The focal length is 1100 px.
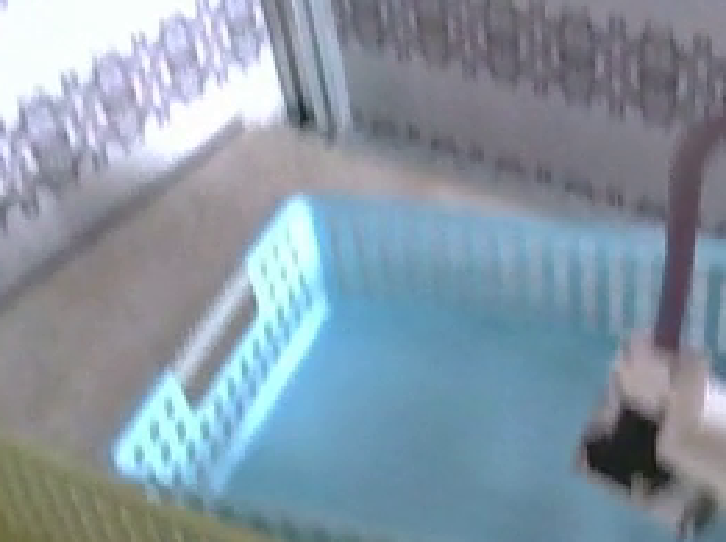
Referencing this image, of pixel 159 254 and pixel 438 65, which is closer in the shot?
pixel 159 254

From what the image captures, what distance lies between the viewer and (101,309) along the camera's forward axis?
70.4cm

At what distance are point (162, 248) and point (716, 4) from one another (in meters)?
0.386

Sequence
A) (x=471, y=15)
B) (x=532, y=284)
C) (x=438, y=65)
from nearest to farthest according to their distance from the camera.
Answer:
(x=532, y=284)
(x=471, y=15)
(x=438, y=65)

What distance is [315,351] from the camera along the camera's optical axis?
64.0 centimetres

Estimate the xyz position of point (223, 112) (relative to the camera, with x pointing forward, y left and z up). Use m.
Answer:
(0.844, 0.103, 0.120)

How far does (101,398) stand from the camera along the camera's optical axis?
64.3 centimetres

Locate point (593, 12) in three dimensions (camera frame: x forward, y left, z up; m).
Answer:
(0.689, -0.148, 0.166)

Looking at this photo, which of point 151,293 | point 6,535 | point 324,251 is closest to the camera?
point 6,535

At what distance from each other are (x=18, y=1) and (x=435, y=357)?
1.088 ft

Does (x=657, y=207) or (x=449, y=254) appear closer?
(x=449, y=254)

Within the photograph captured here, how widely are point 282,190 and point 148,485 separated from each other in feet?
1.108

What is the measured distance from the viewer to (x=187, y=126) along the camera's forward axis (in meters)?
0.821

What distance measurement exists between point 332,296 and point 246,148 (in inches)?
8.25

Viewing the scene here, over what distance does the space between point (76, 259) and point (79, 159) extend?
67mm

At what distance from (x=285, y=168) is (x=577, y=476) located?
0.352 meters

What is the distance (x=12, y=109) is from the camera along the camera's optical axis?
704mm

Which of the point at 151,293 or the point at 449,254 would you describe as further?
the point at 151,293

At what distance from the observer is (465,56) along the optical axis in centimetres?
78.5

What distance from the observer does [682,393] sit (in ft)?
0.870

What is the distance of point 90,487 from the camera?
19.10 inches

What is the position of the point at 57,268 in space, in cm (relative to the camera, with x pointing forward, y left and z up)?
(74.6, 20.0, 0.2)

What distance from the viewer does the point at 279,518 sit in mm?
450
